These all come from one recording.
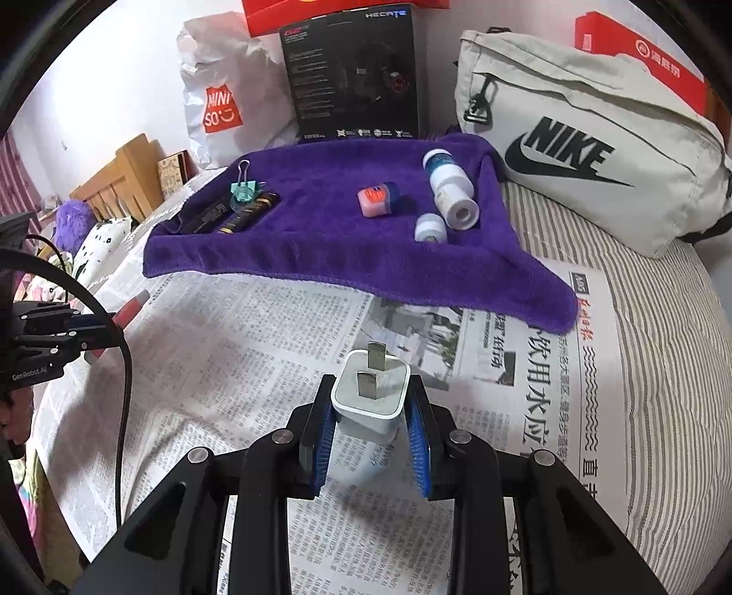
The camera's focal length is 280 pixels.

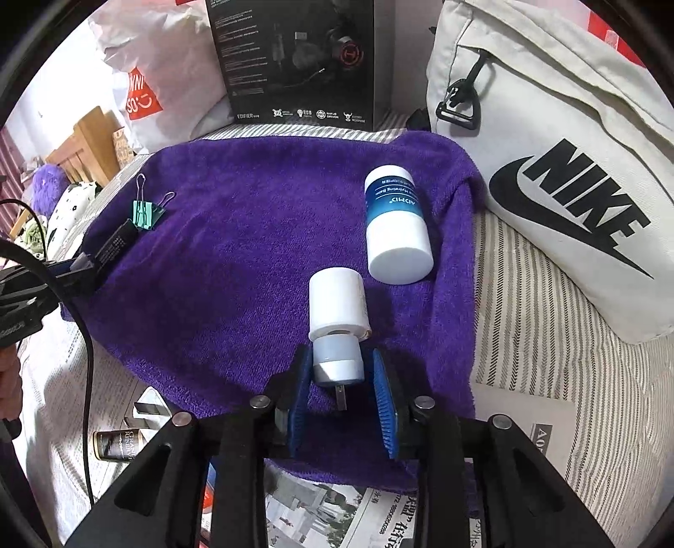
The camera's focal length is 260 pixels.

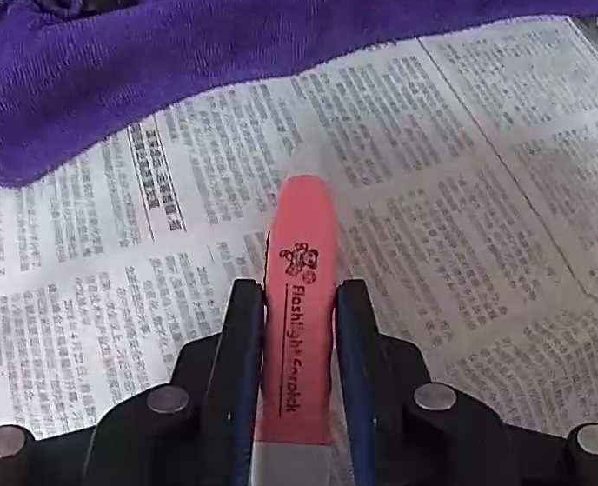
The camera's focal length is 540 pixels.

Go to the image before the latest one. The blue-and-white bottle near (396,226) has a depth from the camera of 130 millimeters.
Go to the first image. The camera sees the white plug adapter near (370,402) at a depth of 97 millimeters.
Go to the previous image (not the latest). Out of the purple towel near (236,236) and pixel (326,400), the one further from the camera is the purple towel near (236,236).
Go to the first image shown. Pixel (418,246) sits 157 millimeters from the camera.
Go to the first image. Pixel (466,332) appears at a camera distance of 163 millimeters.
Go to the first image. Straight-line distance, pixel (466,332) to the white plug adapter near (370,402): 89 millimeters.
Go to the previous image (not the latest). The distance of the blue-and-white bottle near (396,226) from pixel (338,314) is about 55 millimeters.
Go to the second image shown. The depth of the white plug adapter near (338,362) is 108 millimeters.
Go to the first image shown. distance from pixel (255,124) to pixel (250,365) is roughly 412 millimeters
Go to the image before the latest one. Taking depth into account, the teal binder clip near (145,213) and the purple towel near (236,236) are 115 millimeters apart.
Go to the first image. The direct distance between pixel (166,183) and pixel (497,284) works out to 984 millimeters.
